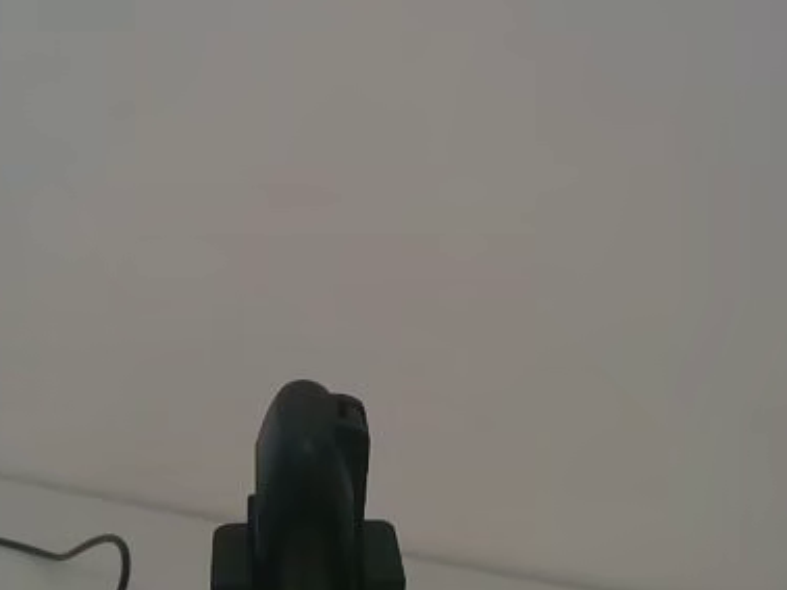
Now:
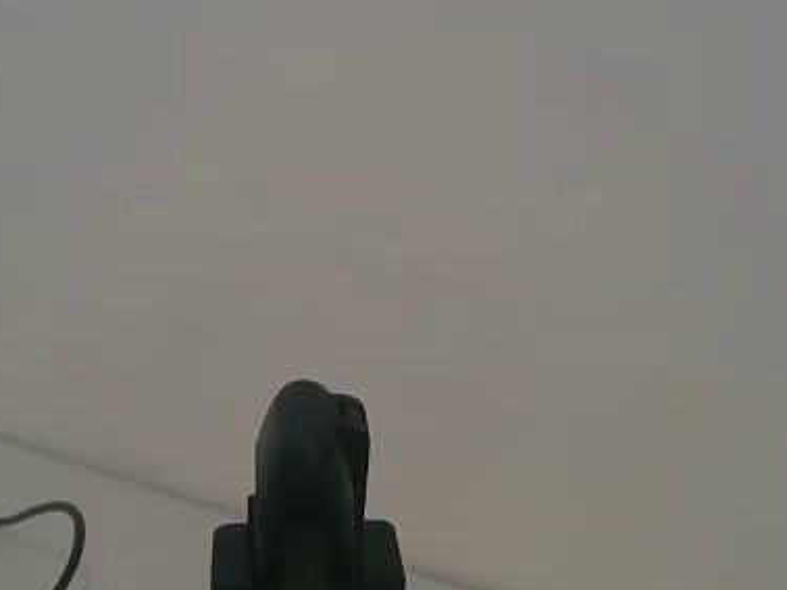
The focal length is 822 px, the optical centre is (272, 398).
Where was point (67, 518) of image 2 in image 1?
[114, 548]
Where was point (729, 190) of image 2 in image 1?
[635, 189]
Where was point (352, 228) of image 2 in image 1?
[324, 264]
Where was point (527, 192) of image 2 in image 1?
[466, 214]
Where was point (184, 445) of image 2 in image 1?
[210, 472]
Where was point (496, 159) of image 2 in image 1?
[435, 189]
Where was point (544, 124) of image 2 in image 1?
[469, 154]
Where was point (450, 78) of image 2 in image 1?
[385, 127]
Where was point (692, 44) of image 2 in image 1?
[579, 72]
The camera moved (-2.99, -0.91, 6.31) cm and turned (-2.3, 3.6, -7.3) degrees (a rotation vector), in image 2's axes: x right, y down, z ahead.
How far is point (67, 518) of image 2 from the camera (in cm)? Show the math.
In image 1: (114, 548)
Lens distortion: small
Corrected for the turn = (114, 548) rotated by (2.3, -3.6, 7.3) degrees = (45, 491)
Parallax in y = 491 - 518 = -27 px
Pixels from centre = 491 - 398 = 93 px
Depth = (focal length · move down - pixels from centre · move ahead) / parallax = (822 · (-0.91) - 93 · 6.31) / (-27) = (-748.02 - 586.83) / (-27) = -1334.85 / (-27) = 49.4 cm
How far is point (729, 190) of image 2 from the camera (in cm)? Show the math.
In image 1: (635, 189)
Lens distortion: small
Corrected for the turn = (635, 189) rotated by (2.3, -3.6, 7.3) degrees = (603, 204)
Parallax in x = 603 - 729 = -126 px
Pixels from centre = 603 - 272 = 331 px
Depth = (focal length · move right - pixels from centre · move ahead) / parallax = (822 · (-2.99) - 331 · 6.31) / (-126) = (-2457.78 - 2088.61) / (-126) = -4546.39 / (-126) = 36.1 cm
